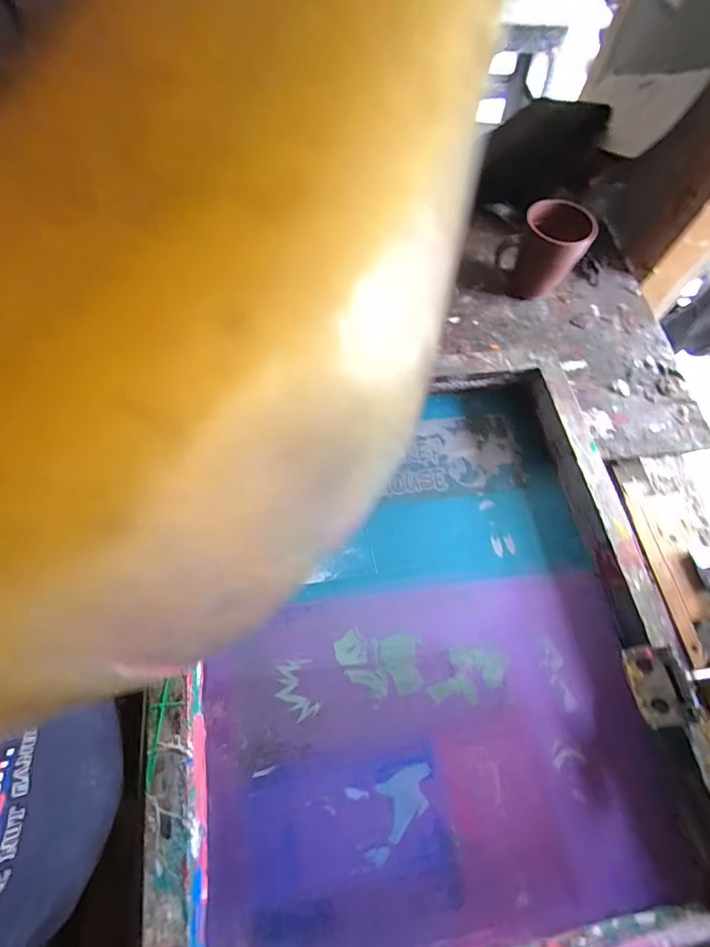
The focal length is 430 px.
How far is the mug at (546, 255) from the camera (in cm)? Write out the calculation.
Edge pixels: (564, 198), (528, 300)
Actual size ≈ 14.2 cm
Size in the image = √((564 − 528)² + (300 − 198)²) = 108 px
Distance = focal length × actual size / size in the image = 430 × 14.2 / 108 = 56.5 cm
